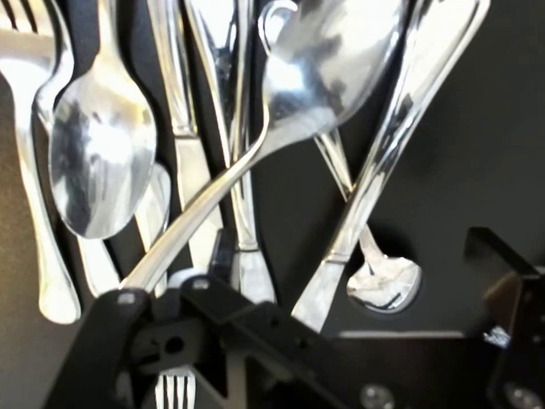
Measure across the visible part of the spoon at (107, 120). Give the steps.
True size ≈ 3.8 cm
Endpoints: (55, 111), (155, 129)
Apparent size = √((155 - 55)² + (129 - 111)²) = 102 px
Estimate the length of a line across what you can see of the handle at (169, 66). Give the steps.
True size ≈ 1.0 cm
Endpoints: (160, 68), (188, 64)
Apparent size = √((188 - 160)² + (68 - 64)²) = 28 px
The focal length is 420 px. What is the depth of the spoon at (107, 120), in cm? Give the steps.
Depth = focal length × true size / apparent size = 420 × 3.8 / 102 = 15.6 cm
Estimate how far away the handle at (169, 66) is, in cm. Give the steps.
Depth = focal length × true size / apparent size = 420 × 1.0 / 28 = 15.0 cm
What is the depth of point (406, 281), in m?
0.211
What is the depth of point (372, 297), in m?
0.217
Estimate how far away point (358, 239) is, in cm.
19.8
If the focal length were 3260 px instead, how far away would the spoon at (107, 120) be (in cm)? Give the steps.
Depth = focal length × true size / apparent size = 3260 × 3.8 / 102 = 121.5 cm
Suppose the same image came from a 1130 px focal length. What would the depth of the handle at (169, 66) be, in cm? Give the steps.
Depth = focal length × true size / apparent size = 1130 × 1.0 / 28 = 40.4 cm
